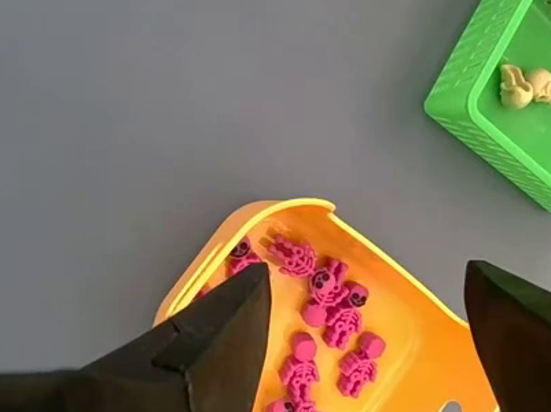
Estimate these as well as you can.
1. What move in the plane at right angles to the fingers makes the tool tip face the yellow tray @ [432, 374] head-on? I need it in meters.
0.045 m right; 0.104 m down
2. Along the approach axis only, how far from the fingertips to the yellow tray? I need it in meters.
Approx. 0.095 m
